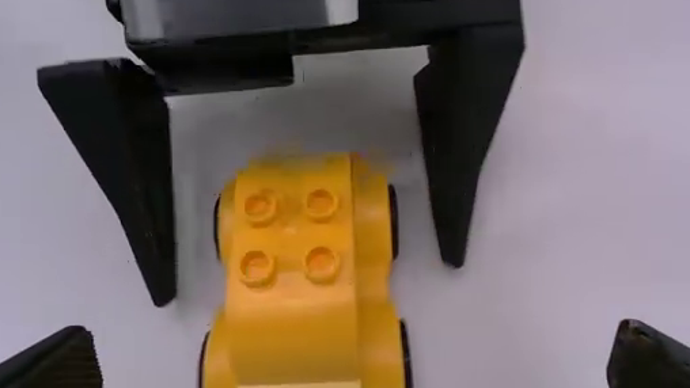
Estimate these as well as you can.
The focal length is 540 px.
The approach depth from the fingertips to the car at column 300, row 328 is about 29 millimetres.
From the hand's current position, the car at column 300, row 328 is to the left.
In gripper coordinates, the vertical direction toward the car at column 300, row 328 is down.
